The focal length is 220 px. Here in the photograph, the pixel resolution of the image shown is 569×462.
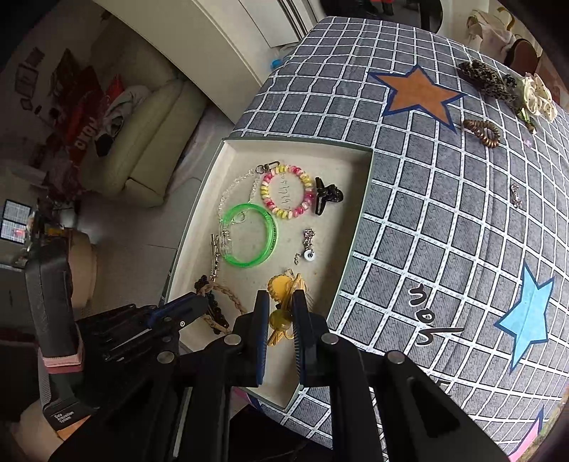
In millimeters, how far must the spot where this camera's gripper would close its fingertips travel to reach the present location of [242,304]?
142

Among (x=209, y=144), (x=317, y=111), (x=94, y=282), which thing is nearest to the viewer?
(x=317, y=111)

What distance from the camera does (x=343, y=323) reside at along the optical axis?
0.699 feet

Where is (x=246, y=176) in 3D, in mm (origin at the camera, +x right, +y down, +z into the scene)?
(-45, -92, 292)

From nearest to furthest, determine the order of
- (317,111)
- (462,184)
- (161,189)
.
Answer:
(462,184) → (317,111) → (161,189)

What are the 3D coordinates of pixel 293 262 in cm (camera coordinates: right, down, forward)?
(1.7, 2.2, 24.3)

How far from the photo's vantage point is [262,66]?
70.7cm

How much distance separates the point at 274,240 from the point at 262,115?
21.4cm

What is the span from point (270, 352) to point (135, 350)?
6.23 inches

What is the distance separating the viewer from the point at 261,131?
305 millimetres

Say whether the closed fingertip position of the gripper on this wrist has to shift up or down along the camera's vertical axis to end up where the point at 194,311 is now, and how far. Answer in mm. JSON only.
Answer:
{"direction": "down", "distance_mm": 26}

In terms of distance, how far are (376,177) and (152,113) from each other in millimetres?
958

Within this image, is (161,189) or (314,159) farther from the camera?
(161,189)

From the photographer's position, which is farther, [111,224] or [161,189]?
[111,224]

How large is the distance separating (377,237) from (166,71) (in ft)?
3.811

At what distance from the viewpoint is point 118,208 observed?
1.479 metres

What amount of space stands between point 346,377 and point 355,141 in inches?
10.32

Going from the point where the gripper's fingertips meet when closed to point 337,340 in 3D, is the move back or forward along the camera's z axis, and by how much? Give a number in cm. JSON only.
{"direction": "back", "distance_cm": 5.5}

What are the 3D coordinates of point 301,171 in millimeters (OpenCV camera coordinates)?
(27, -86, 252)

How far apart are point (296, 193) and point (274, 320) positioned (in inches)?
6.83

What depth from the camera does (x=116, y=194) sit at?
778 millimetres

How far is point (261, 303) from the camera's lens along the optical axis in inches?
4.11

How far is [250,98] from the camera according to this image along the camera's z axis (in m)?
0.816

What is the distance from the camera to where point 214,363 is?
0.063 metres

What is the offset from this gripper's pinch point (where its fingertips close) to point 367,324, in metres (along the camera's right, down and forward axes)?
(0.091, 0.049, 0.074)

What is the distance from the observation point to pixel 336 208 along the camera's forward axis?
0.768 ft

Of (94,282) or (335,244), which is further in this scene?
(94,282)
